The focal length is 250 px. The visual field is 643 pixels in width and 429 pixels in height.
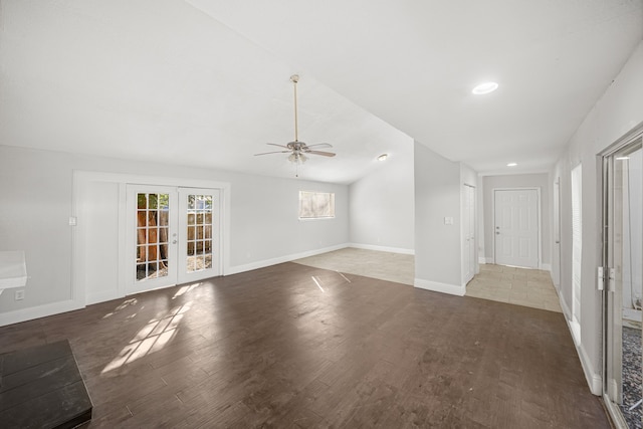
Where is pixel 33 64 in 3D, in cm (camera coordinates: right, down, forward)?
(-262, -136, 231)

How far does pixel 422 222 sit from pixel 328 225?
431cm

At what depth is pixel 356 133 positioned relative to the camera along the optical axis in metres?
5.33

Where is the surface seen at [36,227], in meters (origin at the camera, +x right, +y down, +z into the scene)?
(-3.99, 0.18, 3.54)

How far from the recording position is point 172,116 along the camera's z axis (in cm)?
342

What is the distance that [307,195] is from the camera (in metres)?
8.27

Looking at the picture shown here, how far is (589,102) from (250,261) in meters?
6.12

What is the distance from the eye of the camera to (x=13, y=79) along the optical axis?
2.41m

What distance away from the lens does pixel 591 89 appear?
5.82ft

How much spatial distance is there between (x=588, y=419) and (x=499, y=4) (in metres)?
2.70

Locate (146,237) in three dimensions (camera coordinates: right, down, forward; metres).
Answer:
(-3.25, 0.43, 4.70)

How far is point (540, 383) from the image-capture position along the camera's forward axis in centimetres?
216

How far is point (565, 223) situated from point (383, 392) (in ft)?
11.2

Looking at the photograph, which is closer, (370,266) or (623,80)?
(623,80)

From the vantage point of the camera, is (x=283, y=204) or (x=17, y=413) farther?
(x=283, y=204)

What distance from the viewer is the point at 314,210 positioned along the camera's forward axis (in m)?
8.52

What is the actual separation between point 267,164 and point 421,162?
3.30 meters

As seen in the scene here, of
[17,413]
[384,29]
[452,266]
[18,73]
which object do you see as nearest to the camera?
[384,29]

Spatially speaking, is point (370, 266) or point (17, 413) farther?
point (370, 266)

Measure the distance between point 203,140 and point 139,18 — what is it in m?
2.20

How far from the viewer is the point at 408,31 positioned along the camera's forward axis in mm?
1217

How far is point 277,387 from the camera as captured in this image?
2.13 meters

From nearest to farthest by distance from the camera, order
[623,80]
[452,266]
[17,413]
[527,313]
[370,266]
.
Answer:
[623,80] < [17,413] < [527,313] < [452,266] < [370,266]
